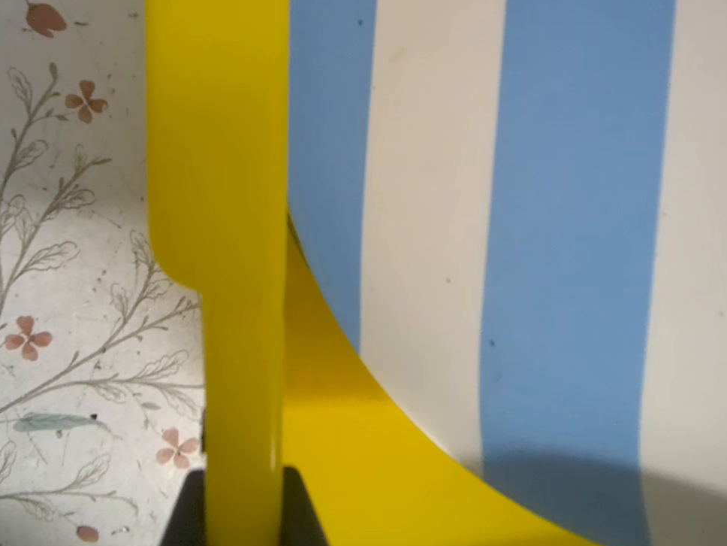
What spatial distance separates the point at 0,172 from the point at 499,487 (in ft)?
0.540

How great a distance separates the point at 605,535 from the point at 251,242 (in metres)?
0.118

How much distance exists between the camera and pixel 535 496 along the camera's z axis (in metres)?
0.146

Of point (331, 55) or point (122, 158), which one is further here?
point (122, 158)

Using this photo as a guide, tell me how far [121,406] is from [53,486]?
3.5 centimetres

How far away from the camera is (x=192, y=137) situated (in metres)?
0.066

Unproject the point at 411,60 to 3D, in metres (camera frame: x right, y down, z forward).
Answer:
(0.011, -0.049, 0.126)

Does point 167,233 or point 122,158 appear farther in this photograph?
point 122,158

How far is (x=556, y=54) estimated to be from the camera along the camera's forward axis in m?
0.133

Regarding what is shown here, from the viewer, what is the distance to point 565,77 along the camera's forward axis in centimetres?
13.4

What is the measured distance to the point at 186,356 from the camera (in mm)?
169

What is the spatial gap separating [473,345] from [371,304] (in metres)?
0.027

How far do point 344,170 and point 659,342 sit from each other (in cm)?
8.2

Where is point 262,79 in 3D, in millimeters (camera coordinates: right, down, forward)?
(-14, -25, 67)

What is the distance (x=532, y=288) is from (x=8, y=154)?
155 millimetres

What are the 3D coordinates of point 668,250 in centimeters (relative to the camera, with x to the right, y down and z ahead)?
(6.9, -0.6, 14.1)

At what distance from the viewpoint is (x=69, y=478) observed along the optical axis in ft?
0.540

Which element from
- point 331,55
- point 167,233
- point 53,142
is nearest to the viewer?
point 167,233

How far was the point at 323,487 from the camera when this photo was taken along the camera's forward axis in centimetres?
13.5

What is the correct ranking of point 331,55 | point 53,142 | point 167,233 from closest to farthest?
point 167,233 < point 331,55 < point 53,142

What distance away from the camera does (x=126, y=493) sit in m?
0.172

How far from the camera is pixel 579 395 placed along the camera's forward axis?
0.141m
